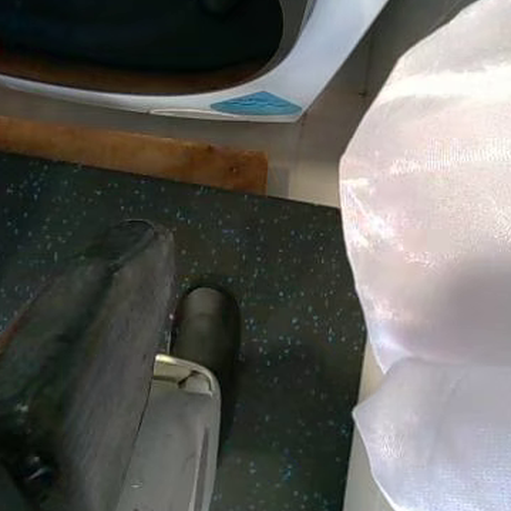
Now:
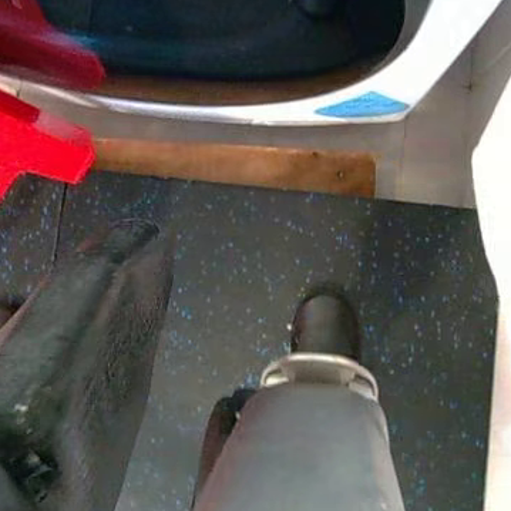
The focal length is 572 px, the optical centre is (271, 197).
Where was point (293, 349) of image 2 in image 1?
[172, 339]
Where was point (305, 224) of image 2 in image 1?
[194, 216]
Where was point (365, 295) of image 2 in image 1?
[247, 288]
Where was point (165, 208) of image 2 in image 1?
[53, 191]
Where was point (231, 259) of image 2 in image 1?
hidden
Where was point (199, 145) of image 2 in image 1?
[94, 130]
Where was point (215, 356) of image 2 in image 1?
hidden
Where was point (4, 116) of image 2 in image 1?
out of view
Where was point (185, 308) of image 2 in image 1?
hidden
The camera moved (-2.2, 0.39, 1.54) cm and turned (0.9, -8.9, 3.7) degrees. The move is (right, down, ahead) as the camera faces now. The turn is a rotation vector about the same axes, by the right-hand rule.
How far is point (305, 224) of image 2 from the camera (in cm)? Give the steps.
Same point in image 1: (194, 216)
Lens distortion: small
Corrected for the turn = (194, 216) rotated by (-0.9, 8.9, -3.7) degrees = (285, 227)
Parallax in x = 285 - 305 = -20 px
Pixels from centre = 285 - 271 = 14 px
Depth = (focal length * move right - pixels from centre * move ahead) / parallax = (572 * (-2.2) - 14 * 1.54) / (-20) = (-1258.4 - 21.56) / (-20) = -1279.96 / (-20) = 64.0 cm
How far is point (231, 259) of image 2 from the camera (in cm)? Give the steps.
Same point in image 1: hidden, so can't triangulate
Depth by eye: about 62.9 cm
